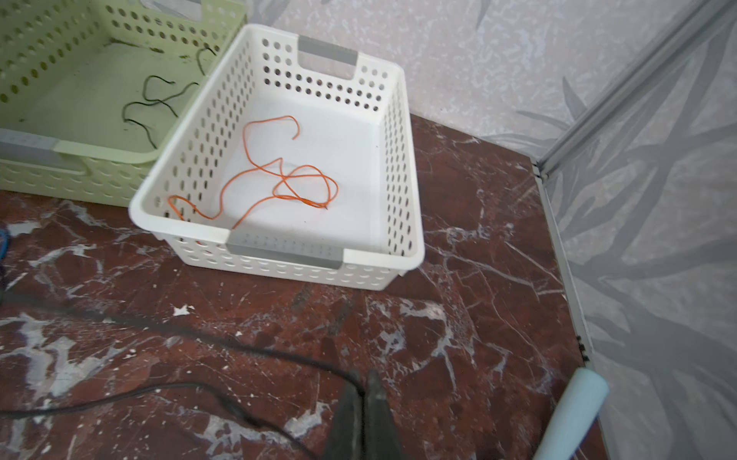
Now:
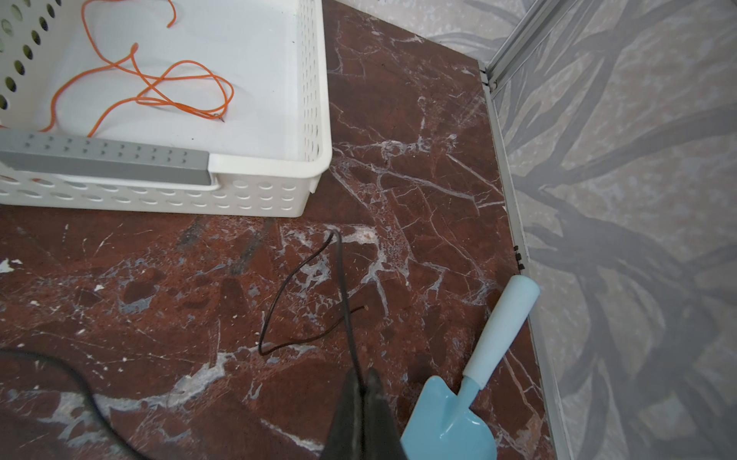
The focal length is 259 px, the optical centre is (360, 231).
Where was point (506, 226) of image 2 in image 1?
[567, 315]
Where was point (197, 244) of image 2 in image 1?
[304, 306]
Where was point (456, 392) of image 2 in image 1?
out of view
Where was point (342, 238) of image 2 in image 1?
[415, 312]
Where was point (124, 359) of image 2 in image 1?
[252, 395]
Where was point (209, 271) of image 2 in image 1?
[313, 329]
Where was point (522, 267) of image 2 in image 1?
[586, 359]
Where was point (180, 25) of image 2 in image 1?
[300, 137]
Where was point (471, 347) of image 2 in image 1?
[537, 437]
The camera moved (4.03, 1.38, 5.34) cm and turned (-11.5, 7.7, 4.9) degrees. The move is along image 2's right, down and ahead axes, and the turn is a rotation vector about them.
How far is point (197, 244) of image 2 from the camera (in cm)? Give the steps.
Same point in image 1: (304, 306)
Lens distortion: small
Corrected for the turn = (304, 306) rotated by (11.5, -7.7, -4.9) degrees = (274, 260)
Shift in x = 274 − 197 = 77 px
Pixels from centre = 274 − 360 = -86 px
Depth = (focal length × move right − pixels from centre × move ahead) ÷ shift = (259 × 4.03 − (-86) × 5.34) ÷ 77 = (1043.77 − (-459.24)) ÷ 77 = 1503.01 ÷ 77 = 19.5 cm
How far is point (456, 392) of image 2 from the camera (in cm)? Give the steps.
Same point in image 1: out of view, so can't triangulate
Depth ≈ 21.2 cm
